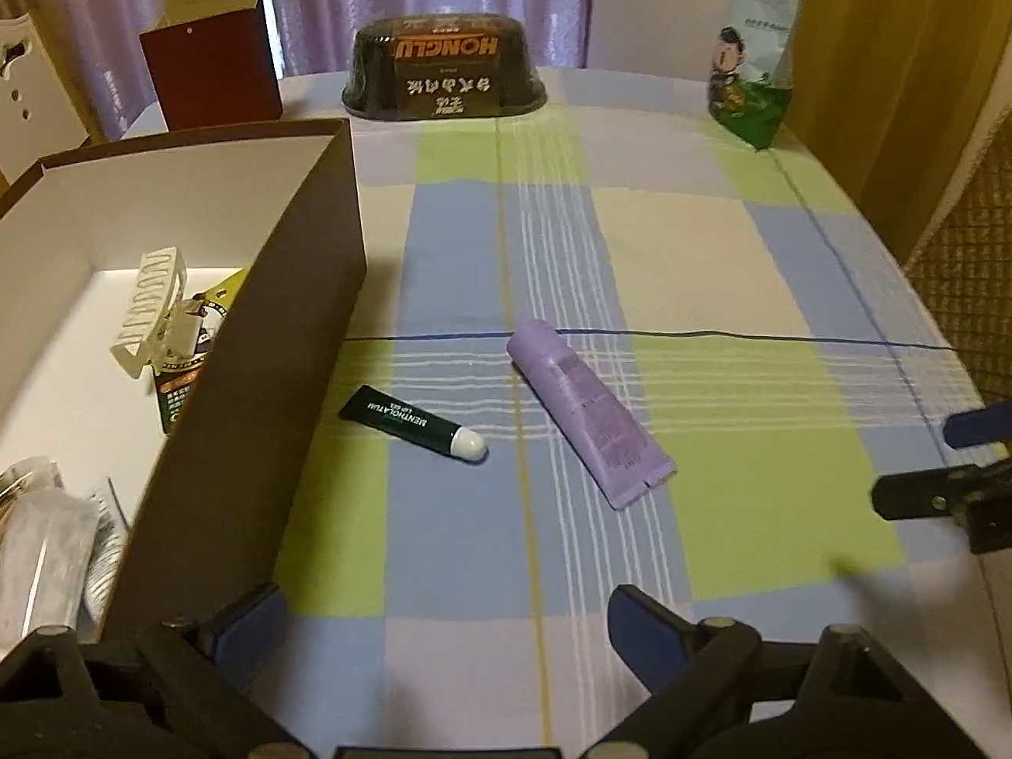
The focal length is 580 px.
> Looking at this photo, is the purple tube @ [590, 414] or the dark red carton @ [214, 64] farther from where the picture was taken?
The dark red carton.
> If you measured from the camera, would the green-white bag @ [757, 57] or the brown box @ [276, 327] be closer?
The brown box.
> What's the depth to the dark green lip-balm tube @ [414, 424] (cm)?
29.7 centimetres.
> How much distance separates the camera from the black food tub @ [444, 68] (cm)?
46.6 centimetres.
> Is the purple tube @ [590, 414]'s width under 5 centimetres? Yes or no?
Yes.
